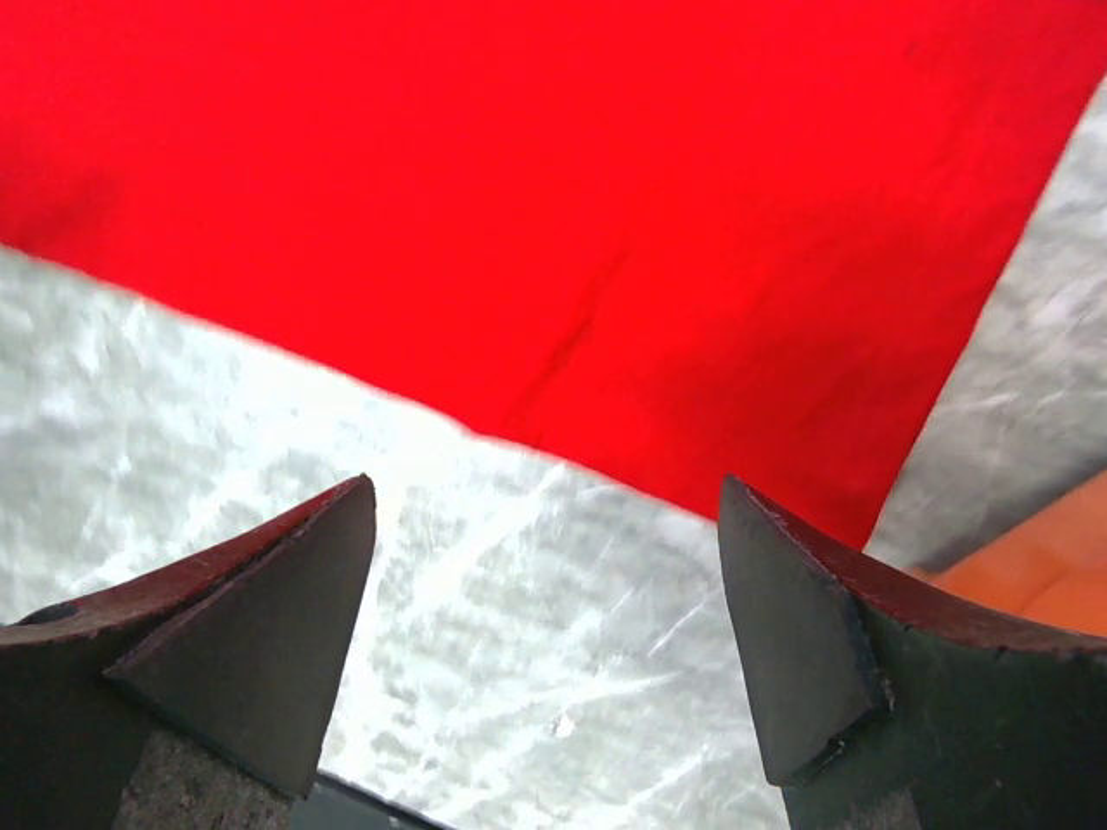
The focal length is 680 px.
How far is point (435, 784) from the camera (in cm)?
29.1
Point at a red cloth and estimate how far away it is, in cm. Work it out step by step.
Position in the image: (675, 242)
Edges: (87, 271), (1000, 271)
Size in the image = 1000 - 87 = 913 px
True size ≈ 31.8 cm
Depth = focal length * true size / size in the image = 680 * 31.8 / 913 = 23.7 cm
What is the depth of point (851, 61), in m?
0.21
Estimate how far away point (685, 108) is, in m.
0.21
